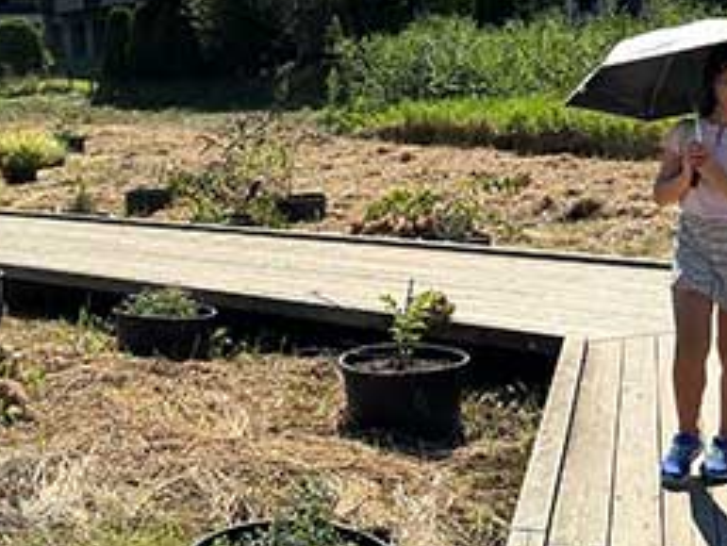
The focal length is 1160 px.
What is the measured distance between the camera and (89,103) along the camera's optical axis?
2404 cm

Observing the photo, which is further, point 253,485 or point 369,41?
point 369,41

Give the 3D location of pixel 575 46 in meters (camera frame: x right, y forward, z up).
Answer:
(2.77, 15.15, 2.97)

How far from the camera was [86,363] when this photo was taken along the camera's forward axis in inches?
215

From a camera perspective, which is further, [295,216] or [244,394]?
[295,216]

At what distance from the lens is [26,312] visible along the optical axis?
6.89m

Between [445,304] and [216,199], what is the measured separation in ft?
14.9

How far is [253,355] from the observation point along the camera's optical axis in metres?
5.73

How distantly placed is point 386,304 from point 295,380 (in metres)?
0.57

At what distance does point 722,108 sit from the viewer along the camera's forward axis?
10.7ft

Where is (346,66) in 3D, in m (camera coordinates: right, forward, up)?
(-0.28, 18.75, 3.38)

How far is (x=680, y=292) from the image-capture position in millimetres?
3395

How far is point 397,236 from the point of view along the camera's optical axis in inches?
323

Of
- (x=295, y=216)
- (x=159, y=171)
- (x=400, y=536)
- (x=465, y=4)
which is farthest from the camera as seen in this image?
(x=465, y=4)

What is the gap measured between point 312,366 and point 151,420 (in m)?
1.12

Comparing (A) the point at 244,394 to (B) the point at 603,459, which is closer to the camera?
(B) the point at 603,459

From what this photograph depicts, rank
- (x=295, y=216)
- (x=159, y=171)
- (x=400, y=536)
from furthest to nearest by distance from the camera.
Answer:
(x=159, y=171)
(x=295, y=216)
(x=400, y=536)

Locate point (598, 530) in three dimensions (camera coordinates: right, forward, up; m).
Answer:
(0.61, 3.12, -0.67)

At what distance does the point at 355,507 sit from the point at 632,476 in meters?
0.85

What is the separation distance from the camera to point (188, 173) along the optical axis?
33.9 ft

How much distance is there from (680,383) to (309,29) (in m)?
19.2

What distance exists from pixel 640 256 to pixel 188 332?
126 inches

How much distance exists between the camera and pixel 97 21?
35972mm
